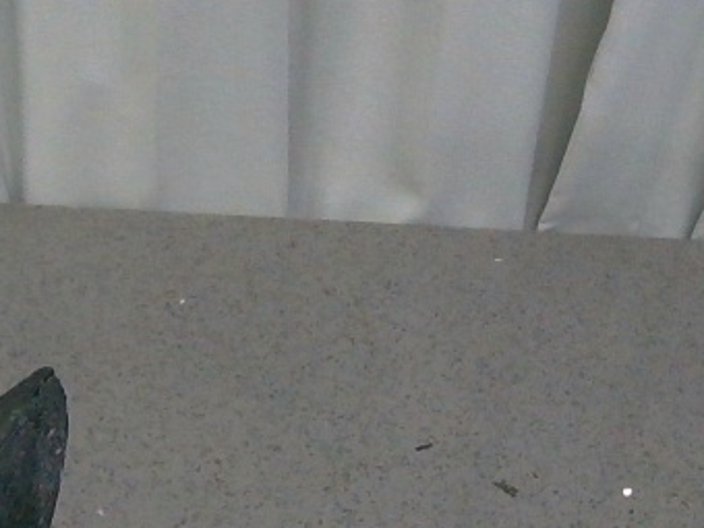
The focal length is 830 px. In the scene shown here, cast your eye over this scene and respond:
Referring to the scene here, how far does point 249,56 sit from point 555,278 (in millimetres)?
272

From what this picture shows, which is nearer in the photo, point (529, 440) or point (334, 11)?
point (529, 440)

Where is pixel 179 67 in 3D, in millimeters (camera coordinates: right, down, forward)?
(-123, -139, 580)

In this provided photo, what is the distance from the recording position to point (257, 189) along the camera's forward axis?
637 millimetres

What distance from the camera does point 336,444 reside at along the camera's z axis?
0.462 metres

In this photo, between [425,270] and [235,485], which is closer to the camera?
[235,485]

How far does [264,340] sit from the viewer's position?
0.529 meters

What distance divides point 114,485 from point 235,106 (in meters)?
0.288

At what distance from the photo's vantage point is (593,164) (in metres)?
0.620

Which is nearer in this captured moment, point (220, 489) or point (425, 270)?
point (220, 489)

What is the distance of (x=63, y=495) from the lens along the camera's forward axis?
419mm

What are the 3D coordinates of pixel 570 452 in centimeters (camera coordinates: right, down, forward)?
(12.3, 10.6, 47.0)

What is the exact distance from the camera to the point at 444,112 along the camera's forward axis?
0.602 metres

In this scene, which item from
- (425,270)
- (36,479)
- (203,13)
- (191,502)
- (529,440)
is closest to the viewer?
(36,479)

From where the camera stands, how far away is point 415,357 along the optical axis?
526 mm

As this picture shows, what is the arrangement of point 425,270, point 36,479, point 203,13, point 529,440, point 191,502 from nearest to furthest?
1. point 36,479
2. point 191,502
3. point 529,440
4. point 203,13
5. point 425,270

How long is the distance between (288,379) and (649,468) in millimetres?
211

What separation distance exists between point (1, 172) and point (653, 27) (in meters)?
0.493

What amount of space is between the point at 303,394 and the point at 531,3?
0.298 meters

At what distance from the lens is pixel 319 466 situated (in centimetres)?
44.7

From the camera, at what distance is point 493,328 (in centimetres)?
55.6

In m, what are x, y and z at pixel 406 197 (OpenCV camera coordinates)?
(0.042, -0.052, 0.647)

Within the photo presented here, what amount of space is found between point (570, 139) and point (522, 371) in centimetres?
18.9
